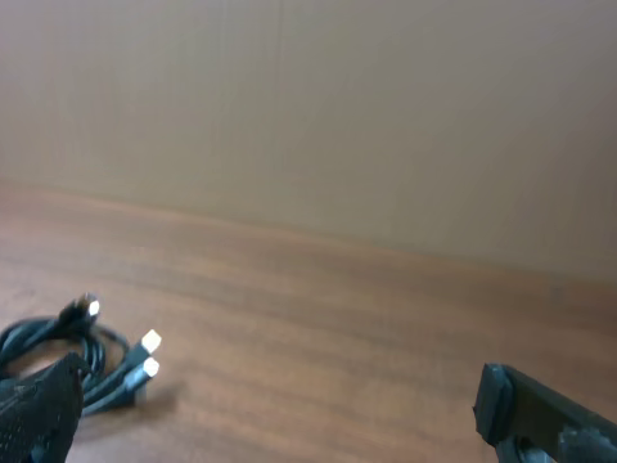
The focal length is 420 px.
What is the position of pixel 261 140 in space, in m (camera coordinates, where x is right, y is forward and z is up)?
(-0.071, 0.626, 0.137)

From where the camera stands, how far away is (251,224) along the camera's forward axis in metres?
0.674

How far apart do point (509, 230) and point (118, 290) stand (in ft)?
1.696

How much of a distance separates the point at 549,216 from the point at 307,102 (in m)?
0.363

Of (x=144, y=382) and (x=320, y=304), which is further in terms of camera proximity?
(x=320, y=304)

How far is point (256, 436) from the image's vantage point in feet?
1.009

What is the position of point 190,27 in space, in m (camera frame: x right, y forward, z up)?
(-0.170, 0.589, 0.294)

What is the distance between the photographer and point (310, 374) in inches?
14.65

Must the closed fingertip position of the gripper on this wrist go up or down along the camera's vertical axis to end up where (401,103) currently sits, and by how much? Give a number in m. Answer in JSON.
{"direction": "up", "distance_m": 0.205}

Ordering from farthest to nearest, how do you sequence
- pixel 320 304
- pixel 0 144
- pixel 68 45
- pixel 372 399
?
pixel 0 144, pixel 68 45, pixel 320 304, pixel 372 399

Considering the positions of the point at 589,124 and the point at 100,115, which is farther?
the point at 100,115

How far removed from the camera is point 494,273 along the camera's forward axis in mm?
580

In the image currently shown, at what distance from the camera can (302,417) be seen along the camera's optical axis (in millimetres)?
328

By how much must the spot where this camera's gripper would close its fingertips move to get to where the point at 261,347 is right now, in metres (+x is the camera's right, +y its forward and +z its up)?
(-0.040, 0.305, -0.077)

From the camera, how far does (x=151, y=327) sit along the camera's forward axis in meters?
0.413

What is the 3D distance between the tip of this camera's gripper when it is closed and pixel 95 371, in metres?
0.303

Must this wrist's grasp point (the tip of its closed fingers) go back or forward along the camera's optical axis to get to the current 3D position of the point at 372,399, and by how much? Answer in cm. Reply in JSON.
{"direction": "forward", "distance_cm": 25.7}

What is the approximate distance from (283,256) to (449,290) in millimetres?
219

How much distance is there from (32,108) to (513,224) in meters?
0.800

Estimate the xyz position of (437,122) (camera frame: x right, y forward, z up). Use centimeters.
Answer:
(17.1, 56.1, 14.4)

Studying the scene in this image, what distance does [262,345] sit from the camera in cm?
40.3

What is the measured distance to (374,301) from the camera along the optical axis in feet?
1.610

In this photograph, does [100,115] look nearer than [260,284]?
No

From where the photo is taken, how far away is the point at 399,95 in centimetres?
56.0

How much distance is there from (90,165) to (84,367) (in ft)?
1.603

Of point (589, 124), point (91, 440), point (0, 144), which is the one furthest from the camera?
point (0, 144)

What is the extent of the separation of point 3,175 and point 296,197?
1.925ft
